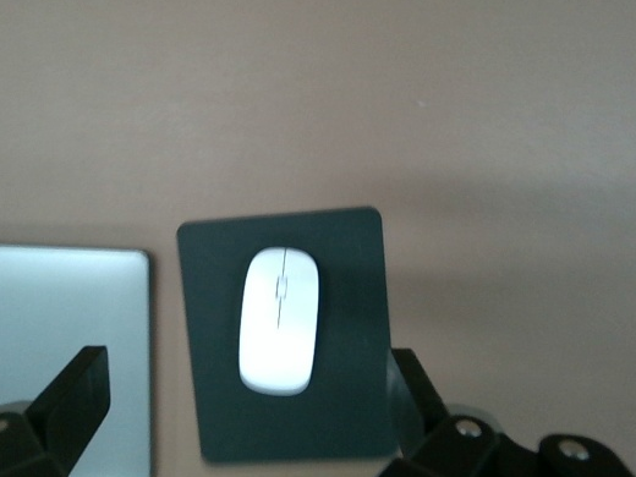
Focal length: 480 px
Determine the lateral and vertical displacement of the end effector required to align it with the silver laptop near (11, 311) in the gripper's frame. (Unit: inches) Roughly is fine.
In gripper coordinates, pointing the fingers straight at the silver laptop near (11, 311) calls for a shift of 8 in left and 2 in down.
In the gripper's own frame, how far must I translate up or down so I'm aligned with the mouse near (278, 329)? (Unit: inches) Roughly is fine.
In gripper coordinates, the vertical correction needed to align with the mouse near (278, 329) is 2 in down.
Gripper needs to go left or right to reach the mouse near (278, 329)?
The lateral correction needed for the mouse near (278, 329) is to the right.
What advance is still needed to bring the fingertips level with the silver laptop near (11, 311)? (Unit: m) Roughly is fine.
In the gripper's forward direction, the gap from the tips to the silver laptop near (11, 311) measures 0.21 m.
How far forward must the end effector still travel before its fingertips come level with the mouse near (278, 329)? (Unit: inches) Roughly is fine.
Measured along the approach axis, the fingertips are short of the mouse near (278, 329) by 8 in.
